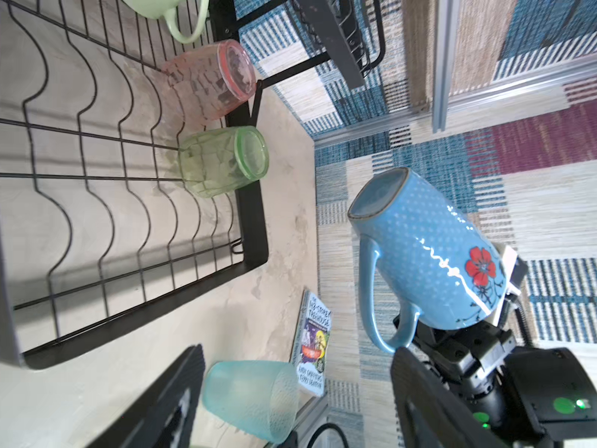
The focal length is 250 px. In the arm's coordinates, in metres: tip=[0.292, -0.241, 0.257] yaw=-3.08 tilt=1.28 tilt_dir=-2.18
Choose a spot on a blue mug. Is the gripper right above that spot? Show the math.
Blue mug: at (437, 262)
Where the gripper would land: (18, 342)
Error right in the picture ≈ 0.091 m
Error up in the picture ≈ 0.046 m
Picture right, in the arm's axes = (cos(yaw), sin(yaw)) = (cos(-3.08), sin(-3.08)) = (-0.998, -0.062)
Picture up, in the arm's axes = (-sin(yaw), cos(yaw)) = (0.062, -0.998)
Move = error right × picture right + error up × picture up = 0.091 × (-0.998, -0.062) + 0.046 × (0.062, -0.998) = (-0.088, -0.052) m
Goal = tip + move = (0.292, -0.241) + (-0.088, -0.052) = (0.204, -0.293) m
Distance to move = √((-0.088)² + (-0.052)²) = 0.102 m
Lined up (within 0.02 m)? 0.102 ≥ 0.02, so no
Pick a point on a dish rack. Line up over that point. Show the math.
Dish rack: at (101, 246)
Where the gripper would land: (18, 342)
Error right in the picture ≈ 0.034 m
Error up in the picture ≈ 0.078 m
Picture right, in the arm's axes = (cos(yaw), sin(yaw)) = (cos(-3.08), sin(-3.08)) = (-0.998, -0.062)
Picture up, in the arm's axes = (-sin(yaw), cos(yaw)) = (0.062, -0.998)
Move = error right × picture right + error up × picture up = 0.034 × (-0.998, -0.062) + 0.078 × (0.062, -0.998) = (-0.029, -0.080) m
Goal = tip + move = (0.292, -0.241) + (-0.029, -0.080) = (0.263, -0.321) m
Distance to move = √((-0.029)² + (-0.080)²) = 0.085 m
Lined up before the move (within 0.02 m)? 0.085 ≥ 0.02, so no
